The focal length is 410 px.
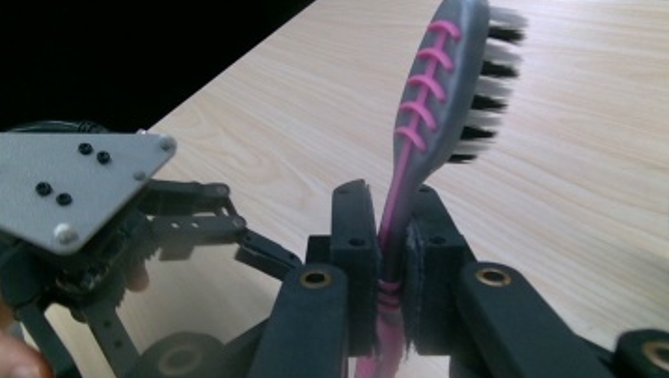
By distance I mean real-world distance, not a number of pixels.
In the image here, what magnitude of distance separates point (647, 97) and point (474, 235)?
0.581ft

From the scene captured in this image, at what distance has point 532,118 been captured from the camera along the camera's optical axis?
0.326 metres

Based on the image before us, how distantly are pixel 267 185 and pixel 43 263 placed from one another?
22.0cm

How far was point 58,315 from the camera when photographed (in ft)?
1.164

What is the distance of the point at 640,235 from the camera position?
9.45 inches

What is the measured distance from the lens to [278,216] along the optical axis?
35.1cm

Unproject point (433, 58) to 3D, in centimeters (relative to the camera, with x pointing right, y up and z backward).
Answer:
(1.9, 2.5, -7.6)

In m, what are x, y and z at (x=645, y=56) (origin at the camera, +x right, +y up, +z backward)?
(0.258, 0.110, -0.326)

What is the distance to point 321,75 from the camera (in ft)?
1.551

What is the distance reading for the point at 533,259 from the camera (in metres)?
0.252

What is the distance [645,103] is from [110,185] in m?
0.356

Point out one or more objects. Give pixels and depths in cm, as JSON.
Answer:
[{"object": "toothbrush", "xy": [436, 97], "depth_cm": 7.5}]

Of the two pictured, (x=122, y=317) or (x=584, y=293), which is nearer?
(x=584, y=293)

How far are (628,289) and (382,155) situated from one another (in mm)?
200

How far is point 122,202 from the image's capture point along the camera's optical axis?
152mm

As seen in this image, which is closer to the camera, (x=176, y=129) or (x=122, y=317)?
(x=122, y=317)

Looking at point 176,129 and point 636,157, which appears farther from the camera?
point 176,129

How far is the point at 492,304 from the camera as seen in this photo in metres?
0.063
